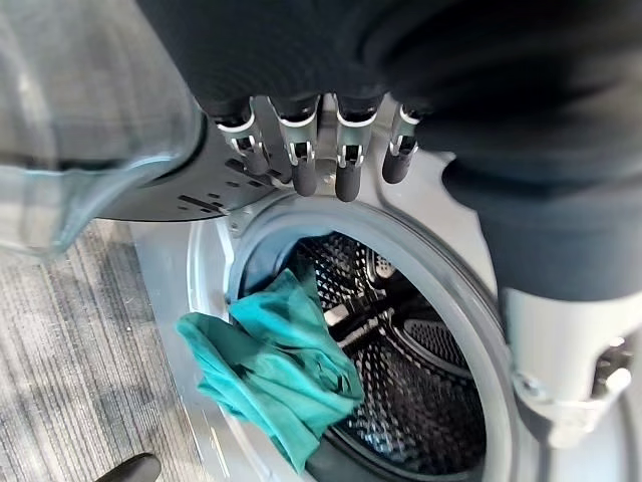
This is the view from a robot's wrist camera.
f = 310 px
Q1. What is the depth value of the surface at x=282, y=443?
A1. 33.3 centimetres

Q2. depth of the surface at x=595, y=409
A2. 7.7 centimetres

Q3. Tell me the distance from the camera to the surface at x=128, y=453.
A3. 49.6 centimetres

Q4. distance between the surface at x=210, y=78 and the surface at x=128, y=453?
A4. 61.9 centimetres

